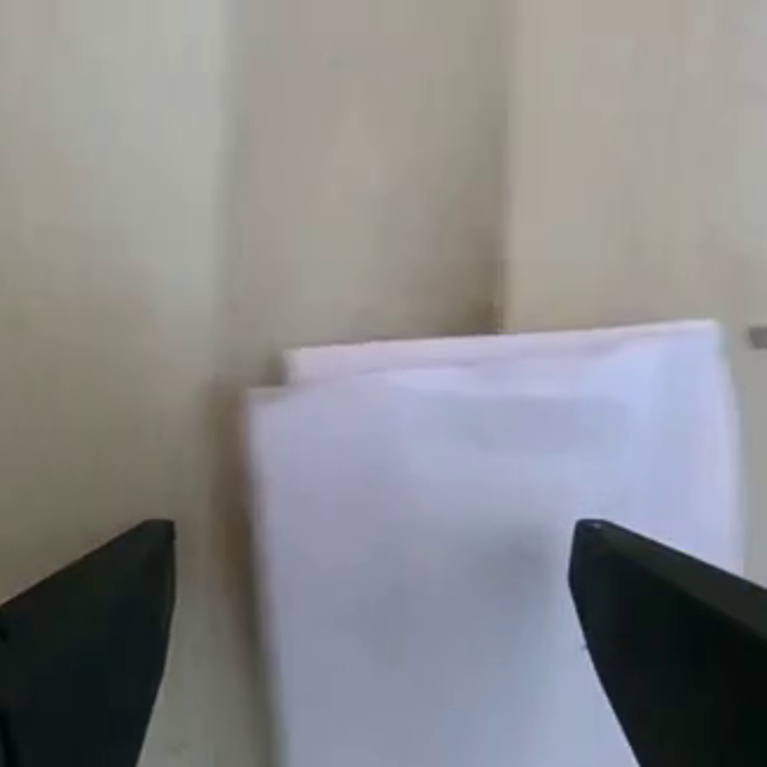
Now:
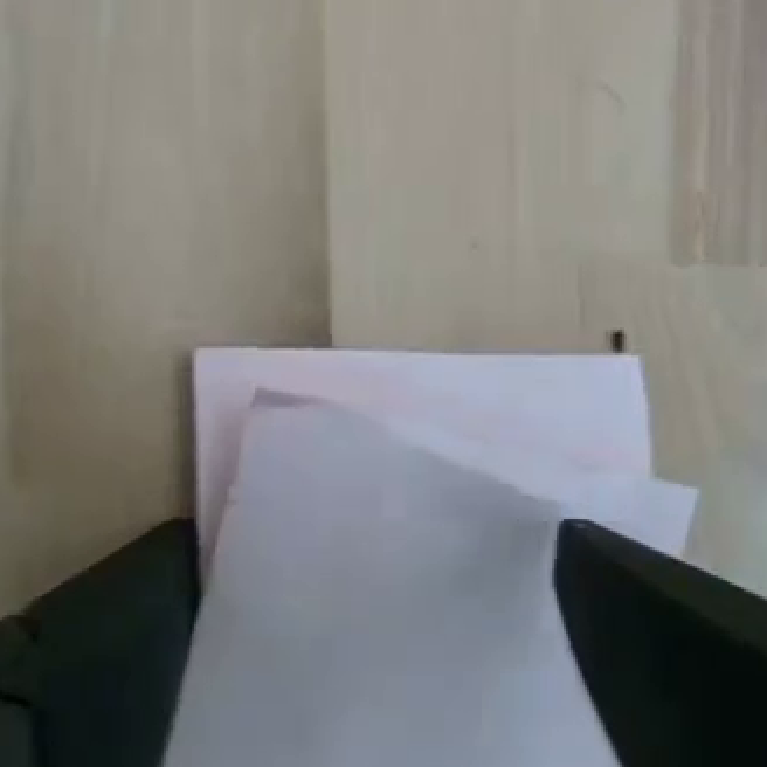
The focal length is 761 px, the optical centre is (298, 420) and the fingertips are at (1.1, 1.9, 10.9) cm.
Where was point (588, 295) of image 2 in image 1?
[736, 294]
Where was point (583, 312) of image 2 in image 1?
[731, 307]
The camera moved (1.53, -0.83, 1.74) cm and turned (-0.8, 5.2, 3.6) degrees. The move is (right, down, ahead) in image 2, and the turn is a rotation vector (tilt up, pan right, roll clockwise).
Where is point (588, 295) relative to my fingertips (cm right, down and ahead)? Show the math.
Match in image 1: (736, 294)
Lens distortion: small
With the camera's turn undone = (736, 294) rotated by (0.8, -5.2, -3.6) degrees = (641, 265)
Disparity in x = 641 - 588 = 53 px
Pixels from centre = 641 - 298 = 343 px
Depth = (focal length * move right - pixels from centre * move ahead) / disparity = (761 * 1.53 - 343 * 1.74) / 53 = (1164.33 - 596.82) / 53 = 567.51 / 53 = 10.7 cm
Right of the camera = (x - centre x) * depth / focal length = (588 - 298) * 10.7 / 761 = 4.1 cm
Down from the camera = (y - centre y) * depth / focal length = (295 - 420) * 10.7 / 761 = -1.8 cm
From the fingertips = (right, down, depth) - fingertips = (4.1, -1.8, 10.7) - (1.1, 1.9, 10.9) = (3.0, -3.7, -0.2) cm
Would the fingertips close on that exact spot? no
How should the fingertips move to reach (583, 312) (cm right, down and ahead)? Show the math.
Match in image 1: (731, 307)
Lens distortion: small
With the camera's turn undone = (731, 307) rotated by (0.8, -5.2, -3.6) degrees = (637, 278)
Disparity in x = 637 - 583 = 54 px
Pixels from centre = 637 - 298 = 339 px
Depth = (focal length * move right - pixels from centre * move ahead) / disparity = (761 * 1.53 - 339 * 1.74) / 54 = (1164.33 - 589.86) / 54 = 574.47 / 54 = 10.6 cm
Right of the camera = (x - centre x) * depth / focal length = (583 - 298) * 10.6 / 761 = 4.0 cm
Down from the camera = (y - centre y) * depth / focal length = (312 - 420) * 10.6 / 761 = -1.5 cm
From the fingertips = (right, down, depth) - fingertips = (4.0, -1.5, 10.6) - (1.1, 1.9, 10.9) = (2.9, -3.4, -0.3) cm
Would the fingertips close on that exact spot? no
